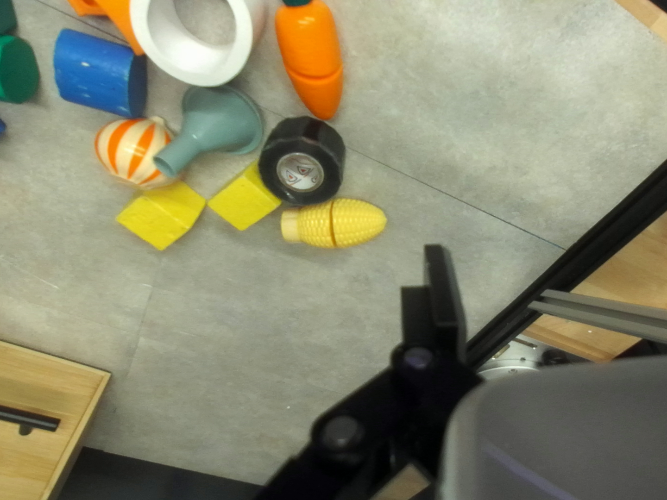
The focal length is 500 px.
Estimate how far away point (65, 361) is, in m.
0.545
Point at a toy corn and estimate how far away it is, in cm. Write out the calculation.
Pixel: (334, 223)
Edges: (280, 223), (386, 223)
Size in pixels = 386 − 280 = 106 px
Real size ≈ 7.9 cm
Distance = focal length × real size ÷ size in pixels = 500 × 7.9 ÷ 106 = 37.3 cm
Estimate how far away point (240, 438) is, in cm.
66.7
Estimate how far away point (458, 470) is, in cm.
7.0
